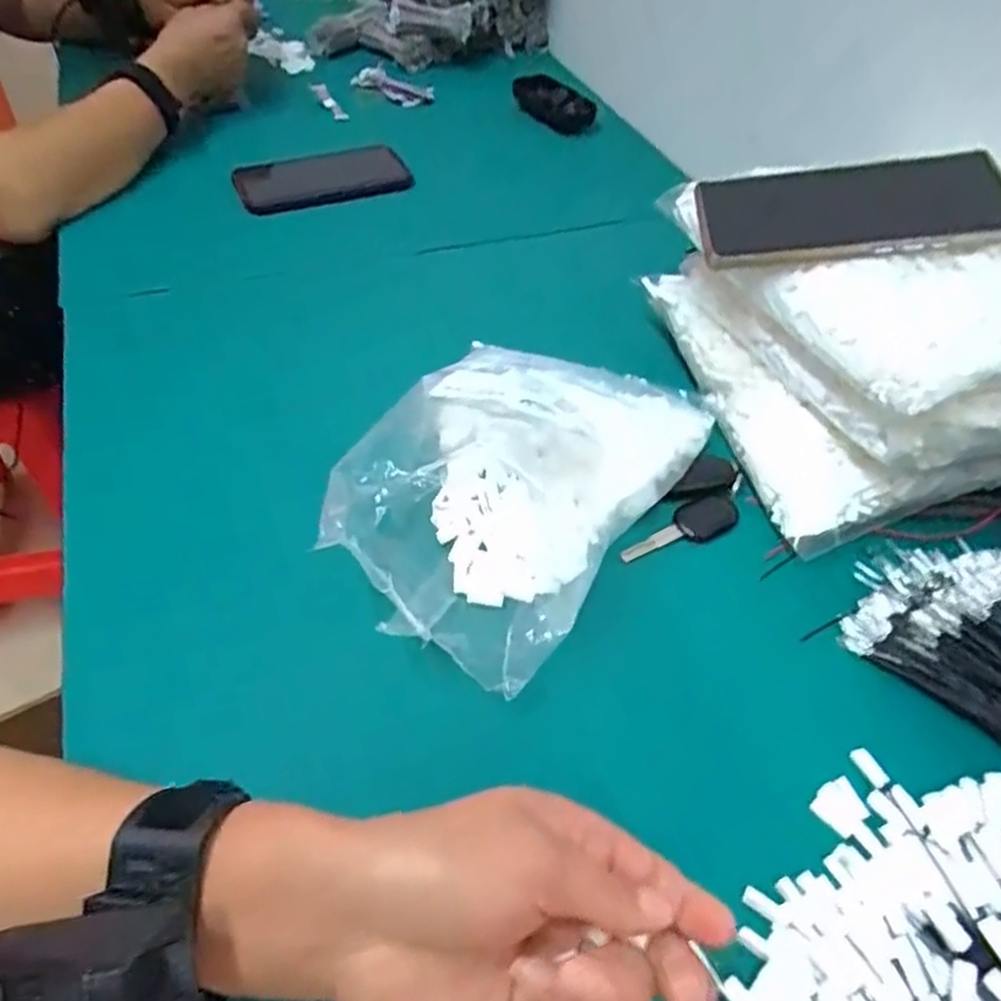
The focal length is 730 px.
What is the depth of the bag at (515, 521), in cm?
41.8
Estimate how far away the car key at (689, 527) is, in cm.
44.4
